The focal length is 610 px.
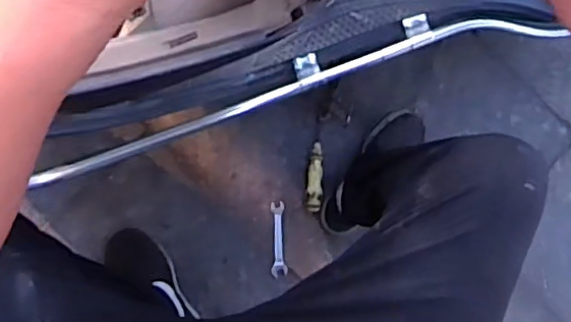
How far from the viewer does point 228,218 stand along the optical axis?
1.140m

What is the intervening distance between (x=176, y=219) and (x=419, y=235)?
574 mm

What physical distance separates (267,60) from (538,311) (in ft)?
2.543

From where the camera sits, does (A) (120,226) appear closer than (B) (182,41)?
No

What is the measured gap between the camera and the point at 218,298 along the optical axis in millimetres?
1114

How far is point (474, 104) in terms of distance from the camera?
126.2 centimetres

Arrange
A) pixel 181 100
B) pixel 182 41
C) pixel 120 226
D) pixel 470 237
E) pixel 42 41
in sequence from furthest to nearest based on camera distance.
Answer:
pixel 120 226 → pixel 181 100 → pixel 470 237 → pixel 182 41 → pixel 42 41

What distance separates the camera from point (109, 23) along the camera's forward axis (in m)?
0.269

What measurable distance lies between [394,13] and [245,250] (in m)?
0.501

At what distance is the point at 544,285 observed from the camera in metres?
1.249

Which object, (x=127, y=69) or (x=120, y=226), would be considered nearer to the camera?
(x=127, y=69)

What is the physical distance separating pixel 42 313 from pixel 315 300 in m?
0.297

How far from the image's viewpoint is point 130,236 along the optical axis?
1016 mm

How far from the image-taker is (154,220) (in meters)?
1.106

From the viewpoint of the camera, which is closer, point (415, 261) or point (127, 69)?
point (127, 69)

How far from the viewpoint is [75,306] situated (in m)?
0.670

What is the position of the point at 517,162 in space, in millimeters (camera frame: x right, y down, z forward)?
(246, 2, 653)

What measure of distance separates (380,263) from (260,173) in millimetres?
518

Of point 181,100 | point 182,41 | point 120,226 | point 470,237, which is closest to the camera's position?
point 182,41

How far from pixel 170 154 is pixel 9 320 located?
0.528 meters

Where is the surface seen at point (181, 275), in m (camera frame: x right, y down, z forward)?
(-0.189, 0.208, 1.103)

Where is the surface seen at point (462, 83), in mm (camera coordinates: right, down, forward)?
(362, -159, 1256)

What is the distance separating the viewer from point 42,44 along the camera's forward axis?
261mm
